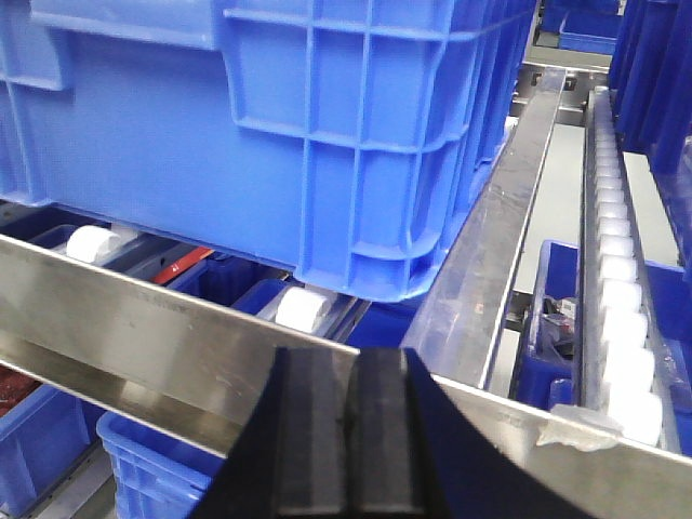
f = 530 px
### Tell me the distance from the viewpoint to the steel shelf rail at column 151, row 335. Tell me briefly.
Estimated at 26.1 cm.

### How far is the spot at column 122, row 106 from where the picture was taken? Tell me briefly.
Roughly 29.7 cm from the viewpoint.

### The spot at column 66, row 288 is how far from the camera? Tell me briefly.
Close to 27.3 cm.

